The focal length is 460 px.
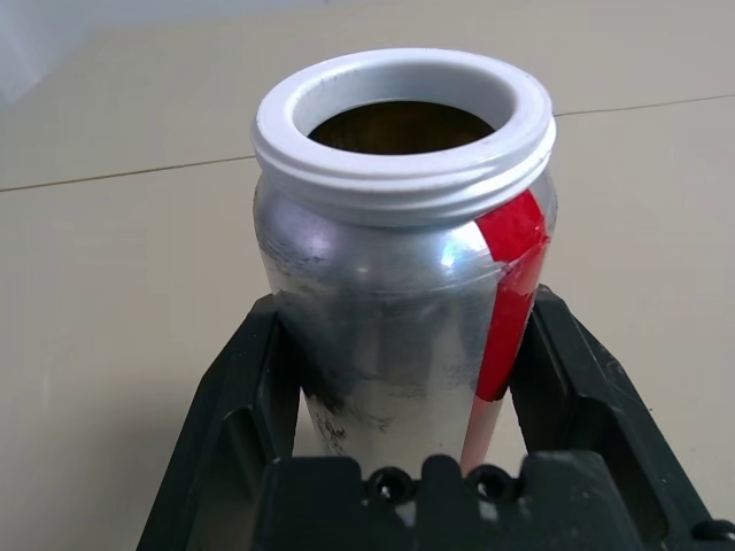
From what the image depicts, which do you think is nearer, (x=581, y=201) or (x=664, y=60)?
(x=581, y=201)

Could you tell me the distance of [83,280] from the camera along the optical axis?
0.274m

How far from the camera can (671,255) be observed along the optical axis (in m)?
0.278

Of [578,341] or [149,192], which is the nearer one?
[578,341]

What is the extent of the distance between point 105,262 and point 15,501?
0.488ft

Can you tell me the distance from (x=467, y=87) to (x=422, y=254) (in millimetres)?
37

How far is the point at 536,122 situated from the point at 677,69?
0.571 meters

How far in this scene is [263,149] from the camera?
69mm

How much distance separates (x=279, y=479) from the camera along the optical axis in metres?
0.063

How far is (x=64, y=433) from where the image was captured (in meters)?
0.199

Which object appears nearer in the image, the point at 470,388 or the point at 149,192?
the point at 470,388

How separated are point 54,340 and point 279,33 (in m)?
0.569

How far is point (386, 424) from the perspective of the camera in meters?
0.094

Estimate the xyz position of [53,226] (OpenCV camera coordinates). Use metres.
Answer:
(-0.225, -0.036, 0.317)

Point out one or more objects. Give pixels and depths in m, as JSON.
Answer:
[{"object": "silver bottle", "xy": [397, 288], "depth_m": 0.068}]

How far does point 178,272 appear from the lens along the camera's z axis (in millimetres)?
277

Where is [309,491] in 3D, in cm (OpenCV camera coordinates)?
(-0.8, 2.9, 6.2)

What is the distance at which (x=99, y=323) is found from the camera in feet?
0.813
